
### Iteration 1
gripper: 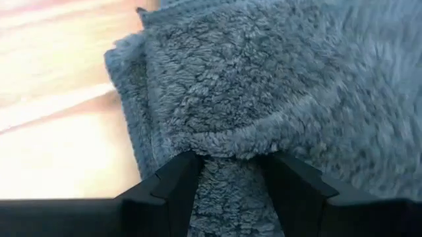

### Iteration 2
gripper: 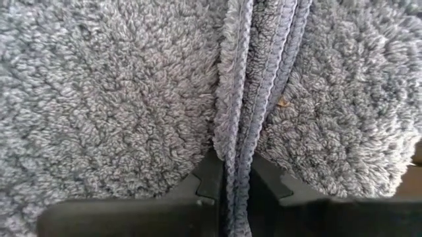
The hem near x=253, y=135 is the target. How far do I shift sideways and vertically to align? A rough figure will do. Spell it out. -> right: one centimetre, then up: two centimetres
